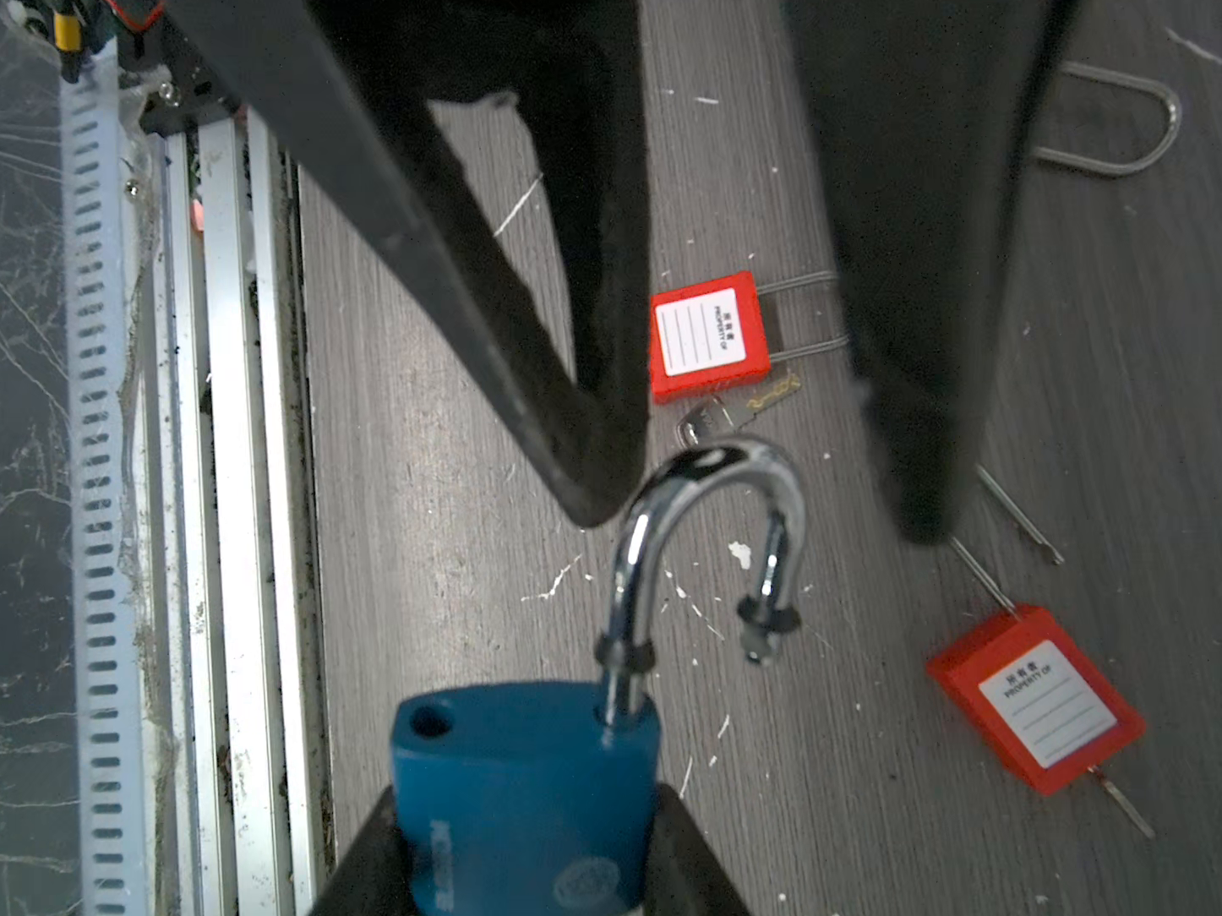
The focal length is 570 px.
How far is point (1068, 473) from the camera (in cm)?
21.0
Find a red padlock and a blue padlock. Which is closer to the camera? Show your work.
Red padlock: pixel (709, 335), depth ≈ 22.1 cm
Blue padlock: pixel (523, 819), depth ≈ 7.6 cm
Comparison: 7.6 < 22.1
Closer: blue padlock
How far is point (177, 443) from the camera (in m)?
0.29
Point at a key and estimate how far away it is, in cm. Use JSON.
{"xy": [739, 409], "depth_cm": 23.4}
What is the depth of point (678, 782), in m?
0.23
